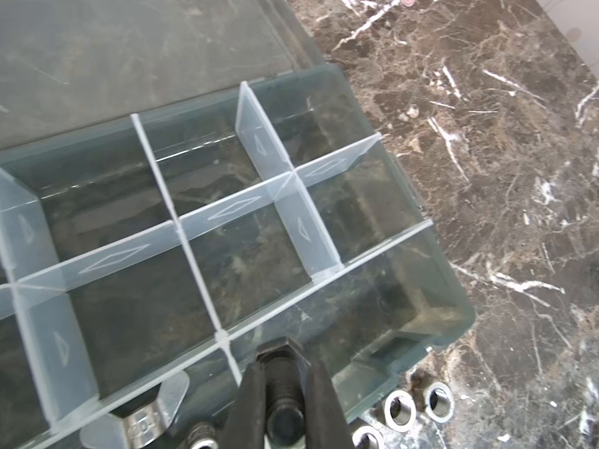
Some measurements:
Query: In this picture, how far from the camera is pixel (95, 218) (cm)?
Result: Its depth is about 19.1 cm.
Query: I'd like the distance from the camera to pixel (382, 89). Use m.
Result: Looks like 0.296 m.
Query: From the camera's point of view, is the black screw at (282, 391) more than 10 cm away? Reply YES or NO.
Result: NO
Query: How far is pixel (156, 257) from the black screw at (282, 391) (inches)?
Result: Around 5.8 in.
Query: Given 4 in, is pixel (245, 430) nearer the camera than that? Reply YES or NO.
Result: YES
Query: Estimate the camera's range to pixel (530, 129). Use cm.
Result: The camera is 34.1 cm from pixel (530, 129).
